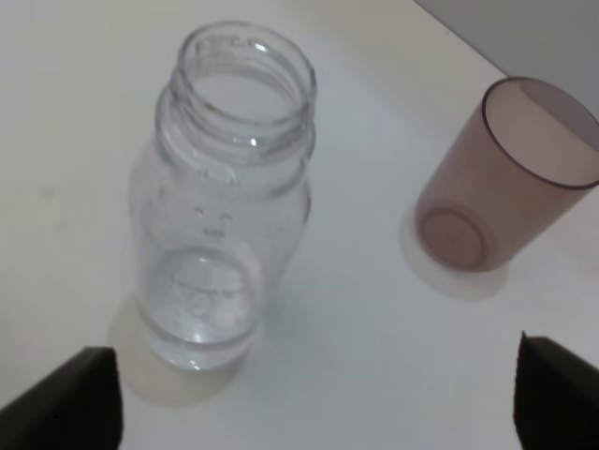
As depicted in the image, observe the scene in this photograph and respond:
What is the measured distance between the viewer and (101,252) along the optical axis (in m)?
0.299

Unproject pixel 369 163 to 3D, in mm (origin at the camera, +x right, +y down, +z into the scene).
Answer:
(45, -42, 383)

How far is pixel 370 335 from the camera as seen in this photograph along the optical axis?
1.026 ft

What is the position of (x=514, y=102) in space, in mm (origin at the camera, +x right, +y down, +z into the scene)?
(118, -69, 319)

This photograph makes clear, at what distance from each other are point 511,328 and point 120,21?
12.60 inches

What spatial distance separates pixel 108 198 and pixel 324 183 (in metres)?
0.130

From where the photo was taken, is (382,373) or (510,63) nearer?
(382,373)

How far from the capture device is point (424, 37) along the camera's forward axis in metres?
0.478

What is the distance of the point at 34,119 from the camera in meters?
0.329

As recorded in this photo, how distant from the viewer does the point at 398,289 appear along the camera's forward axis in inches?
13.13

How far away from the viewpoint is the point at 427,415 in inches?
11.66

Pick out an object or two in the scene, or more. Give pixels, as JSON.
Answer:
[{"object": "bottle", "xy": [220, 197]}, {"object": "mauve-pink cup", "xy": [504, 179]}]

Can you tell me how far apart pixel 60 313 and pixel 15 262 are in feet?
0.118

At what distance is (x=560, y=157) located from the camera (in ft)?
1.072

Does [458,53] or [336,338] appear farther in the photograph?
[458,53]

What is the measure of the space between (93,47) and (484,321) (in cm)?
29.7

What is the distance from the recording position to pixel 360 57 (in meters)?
0.439
